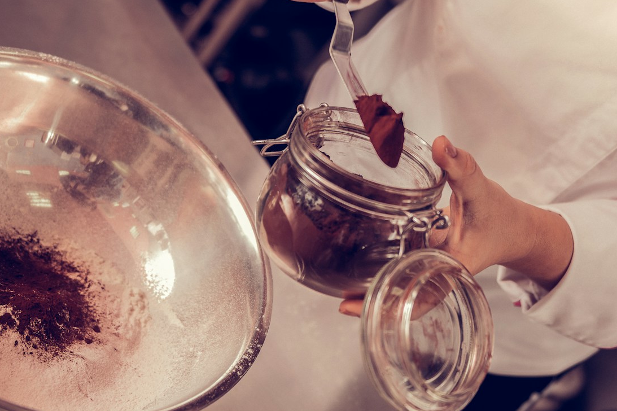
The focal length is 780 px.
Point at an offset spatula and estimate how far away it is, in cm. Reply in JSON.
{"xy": [342, 30], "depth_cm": 55.8}
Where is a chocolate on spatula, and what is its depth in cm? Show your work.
Location: (383, 127)
Opposite edges: (367, 95), (397, 165)
Apparent size = √((397 − 367)² + (165 − 95)²) = 76 px
Real size ≈ 4.8 cm
Depth = focal length × real size ÷ apparent size = 780 × 4.8 ÷ 76 = 49.3 cm
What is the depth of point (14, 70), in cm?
50.9
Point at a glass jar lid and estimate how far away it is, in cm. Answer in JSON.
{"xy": [426, 333], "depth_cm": 45.2}
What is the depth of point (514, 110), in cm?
70.8
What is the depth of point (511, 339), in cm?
77.3
